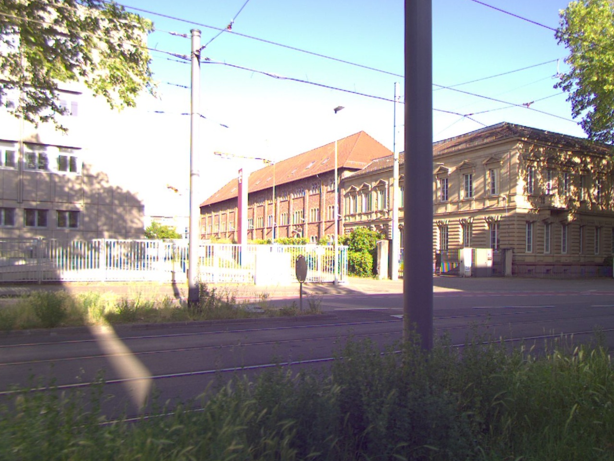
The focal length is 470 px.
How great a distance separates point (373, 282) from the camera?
24.4 meters

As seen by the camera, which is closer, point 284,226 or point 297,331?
point 297,331

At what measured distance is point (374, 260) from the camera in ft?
100

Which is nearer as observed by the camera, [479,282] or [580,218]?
[479,282]

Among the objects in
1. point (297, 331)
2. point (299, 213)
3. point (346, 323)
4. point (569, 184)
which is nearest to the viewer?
point (297, 331)

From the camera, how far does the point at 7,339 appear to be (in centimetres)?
800

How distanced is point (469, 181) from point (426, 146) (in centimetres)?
3753

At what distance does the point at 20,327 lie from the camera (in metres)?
8.40

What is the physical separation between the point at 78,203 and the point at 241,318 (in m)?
36.2

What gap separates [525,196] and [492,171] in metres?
3.17

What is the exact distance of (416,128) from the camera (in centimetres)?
394

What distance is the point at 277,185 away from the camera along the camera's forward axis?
239 ft

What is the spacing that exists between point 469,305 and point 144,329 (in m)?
9.44

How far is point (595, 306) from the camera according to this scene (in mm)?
14206

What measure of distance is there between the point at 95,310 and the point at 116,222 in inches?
1400

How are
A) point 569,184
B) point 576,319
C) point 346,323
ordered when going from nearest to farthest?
point 346,323
point 576,319
point 569,184

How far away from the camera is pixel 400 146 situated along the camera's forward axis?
156 inches

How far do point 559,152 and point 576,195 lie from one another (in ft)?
12.9

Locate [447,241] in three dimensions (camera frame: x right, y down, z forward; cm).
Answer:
(1231, 90, 4108)

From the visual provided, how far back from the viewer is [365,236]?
31.5 meters

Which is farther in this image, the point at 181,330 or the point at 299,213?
the point at 299,213

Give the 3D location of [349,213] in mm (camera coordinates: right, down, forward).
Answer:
(4988, -1919, 55337)

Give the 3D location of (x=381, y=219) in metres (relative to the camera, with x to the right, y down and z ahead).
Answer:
(7.84, -1.05, 49.47)
